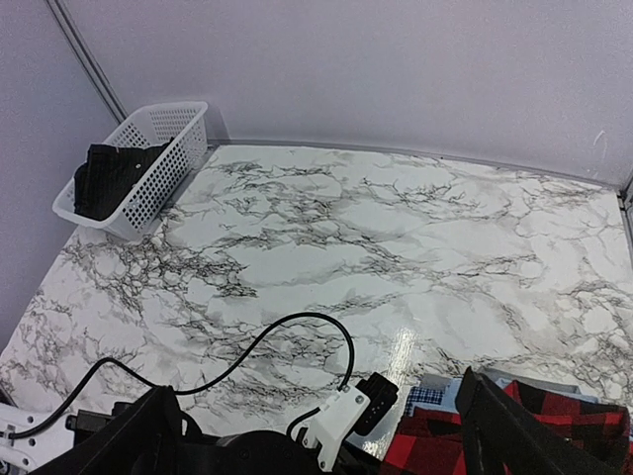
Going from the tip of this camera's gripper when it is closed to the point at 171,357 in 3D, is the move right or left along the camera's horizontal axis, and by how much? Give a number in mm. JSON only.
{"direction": "left", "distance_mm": 198}

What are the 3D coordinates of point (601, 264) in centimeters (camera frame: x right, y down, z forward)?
(42.8, 4.4, 36.8)

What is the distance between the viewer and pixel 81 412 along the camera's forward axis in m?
0.186

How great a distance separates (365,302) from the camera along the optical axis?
0.434 meters

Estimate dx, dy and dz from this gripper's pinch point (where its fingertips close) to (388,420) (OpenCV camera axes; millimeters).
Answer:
(88, 156, 244)

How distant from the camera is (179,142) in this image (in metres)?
0.614

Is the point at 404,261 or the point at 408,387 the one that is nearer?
the point at 408,387

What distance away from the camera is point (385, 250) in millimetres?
474

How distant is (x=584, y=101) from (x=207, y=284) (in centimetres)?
65.8

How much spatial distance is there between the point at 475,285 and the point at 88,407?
1.976 feet

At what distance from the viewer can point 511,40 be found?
1.198 feet

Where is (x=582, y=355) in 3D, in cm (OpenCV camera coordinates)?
(34.1, 15.0, 31.1)

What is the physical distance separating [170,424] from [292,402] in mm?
320

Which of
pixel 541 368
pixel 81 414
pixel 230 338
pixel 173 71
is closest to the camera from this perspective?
pixel 81 414

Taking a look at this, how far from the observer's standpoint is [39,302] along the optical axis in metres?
0.579

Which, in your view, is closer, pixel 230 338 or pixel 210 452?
pixel 210 452

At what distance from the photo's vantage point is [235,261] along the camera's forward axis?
523 millimetres

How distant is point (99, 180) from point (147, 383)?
0.477 m

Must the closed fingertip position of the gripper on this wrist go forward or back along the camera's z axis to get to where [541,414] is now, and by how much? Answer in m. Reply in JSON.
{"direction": "forward", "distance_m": 0.123}

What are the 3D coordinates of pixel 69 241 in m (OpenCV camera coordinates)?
(-0.567, 0.017, 0.674)

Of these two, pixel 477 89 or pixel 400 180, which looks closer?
pixel 477 89

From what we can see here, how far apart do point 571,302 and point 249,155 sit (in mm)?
625

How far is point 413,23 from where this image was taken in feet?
1.341

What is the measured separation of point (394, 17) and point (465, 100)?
174 millimetres

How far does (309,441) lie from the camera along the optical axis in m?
0.262

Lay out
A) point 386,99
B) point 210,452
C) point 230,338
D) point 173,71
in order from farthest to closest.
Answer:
point 173,71
point 386,99
point 230,338
point 210,452

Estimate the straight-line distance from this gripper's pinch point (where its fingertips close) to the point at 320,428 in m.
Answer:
0.196
